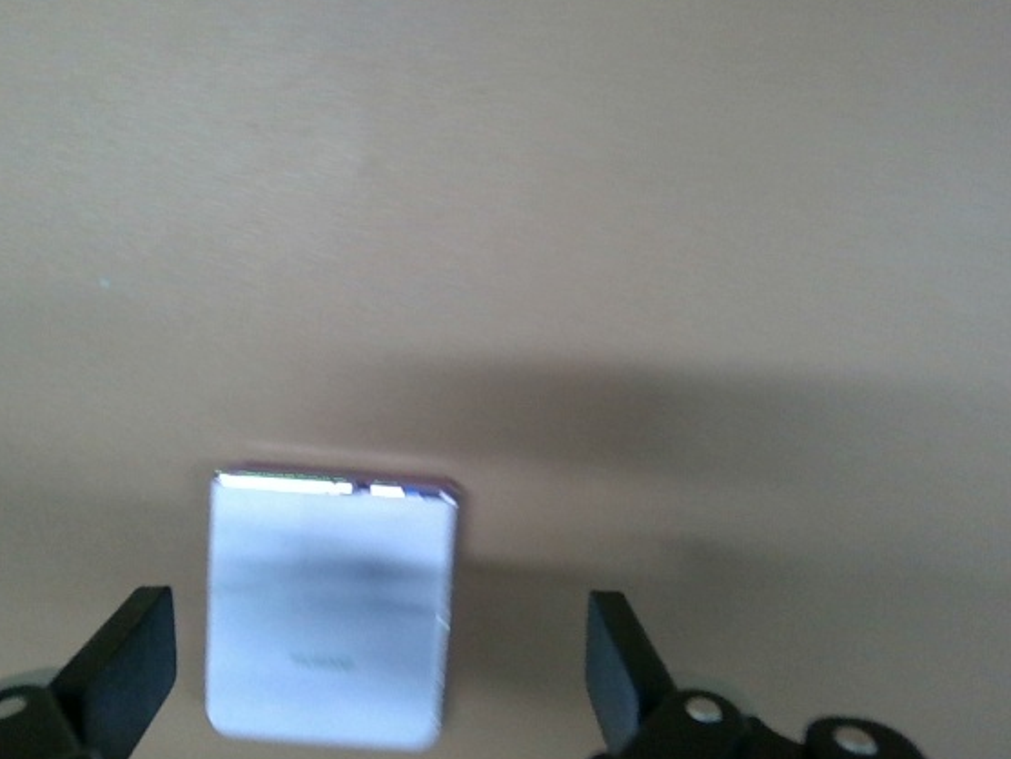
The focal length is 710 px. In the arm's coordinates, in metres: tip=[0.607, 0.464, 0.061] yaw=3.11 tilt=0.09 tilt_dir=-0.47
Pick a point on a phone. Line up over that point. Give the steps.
Phone: pixel (331, 609)
Spot straight below the gripper: (410, 537)
Gap right in the picture ≈ -0.025 m
Gap up in the picture ≈ -0.024 m
Picture right, in the arm's axes = (cos(yaw), sin(yaw)) = (cos(3.11), sin(3.11)) = (-1.000, 0.032)
Picture up, in the arm's axes = (-sin(yaw), cos(yaw)) = (-0.032, -1.000)
Move = gap right · picture right + gap up · picture up = -0.025 · (-1.000, 0.032) + (-0.024) · (-0.032, -1.000) = (0.026, 0.023) m
New position = tip + move = (0.607, 0.464) + (0.026, 0.023) = (0.633, 0.487) m
Distance to move = √(0.026² + 0.023²) = 0.035 m
Lined up to begin with (within 0.02 m)? 0.035 ≥ 0.02, so no
